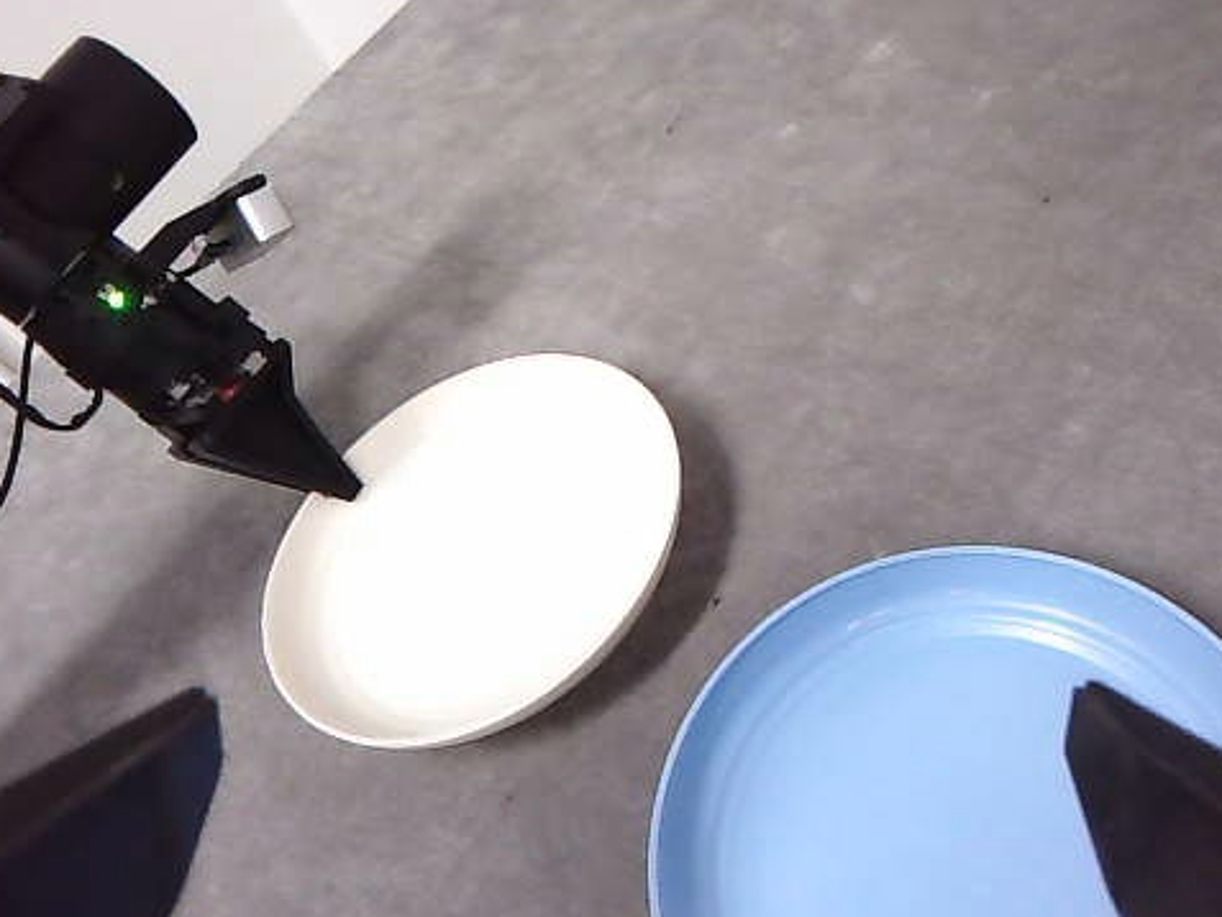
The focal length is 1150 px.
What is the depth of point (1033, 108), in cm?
56.3
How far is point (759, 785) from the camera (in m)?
0.395
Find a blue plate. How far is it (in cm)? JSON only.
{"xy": [982, 810], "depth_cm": 36.9}
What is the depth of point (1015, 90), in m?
0.575
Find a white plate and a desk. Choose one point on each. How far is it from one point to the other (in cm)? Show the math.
White plate: pixel (480, 554), depth ~ 50.7 cm
Desk: pixel (1031, 167), depth ~ 54.0 cm
Difference in the image plane ~ 30.9 cm
Depth difference = 54.0 - 50.7 = 3.3 cm
Straight-line distance = sqrt(difference in the image plane**2 + depth difference**2) = sqrt(30.9**2 + 3.3**2) = 31.1 cm
